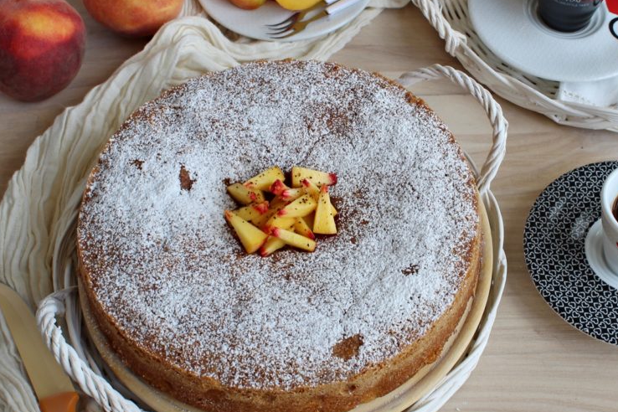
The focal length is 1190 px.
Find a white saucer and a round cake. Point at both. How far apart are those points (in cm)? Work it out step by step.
White saucer: pixel (548, 45), depth ≈ 81.1 cm
Round cake: pixel (283, 294), depth ≈ 66.6 cm
Offset across the image ≈ 23.4 cm
Depth offset = 81.1 − 66.6 = 14.5 cm
Straight-line distance = √(offset across the image² + depth offset²) = √(23.4² + 14.5²) = 27.5 cm
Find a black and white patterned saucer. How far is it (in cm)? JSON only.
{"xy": [608, 302], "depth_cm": 71.8}
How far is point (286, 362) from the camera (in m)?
0.645
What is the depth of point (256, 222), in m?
0.695
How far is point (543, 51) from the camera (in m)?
0.809
